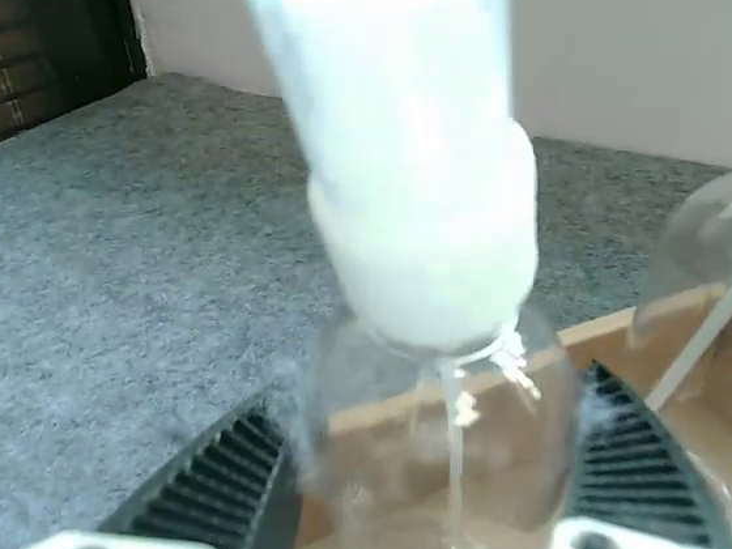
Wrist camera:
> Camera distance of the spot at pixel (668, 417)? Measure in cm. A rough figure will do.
~18 cm
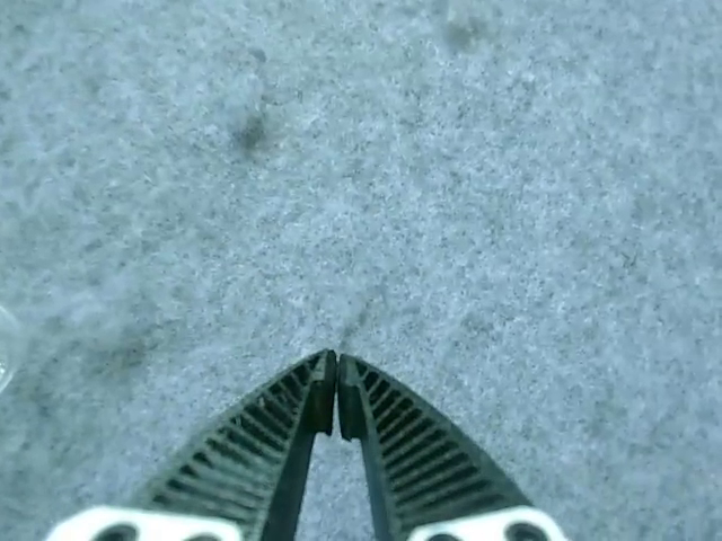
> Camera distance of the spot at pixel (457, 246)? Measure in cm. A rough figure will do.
~18 cm
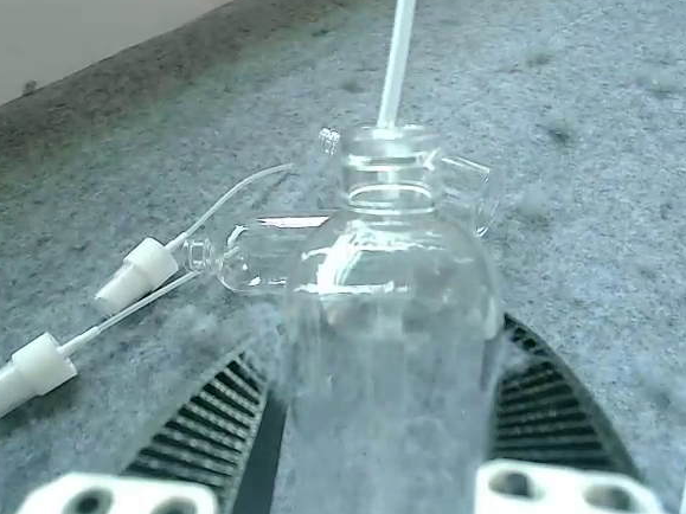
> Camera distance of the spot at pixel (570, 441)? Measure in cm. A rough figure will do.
~8 cm
